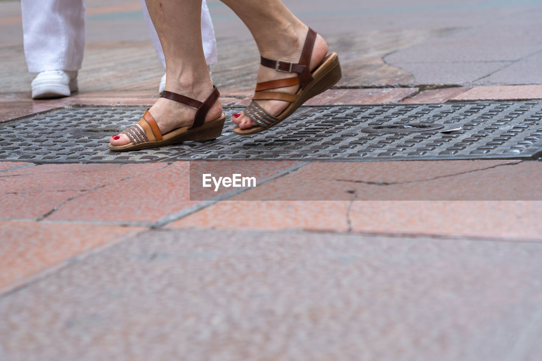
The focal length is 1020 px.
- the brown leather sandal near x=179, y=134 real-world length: 0.25 meters.
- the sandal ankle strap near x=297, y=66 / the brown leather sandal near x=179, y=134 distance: 0.29 meters.
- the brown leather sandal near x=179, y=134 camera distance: 2.13 meters.
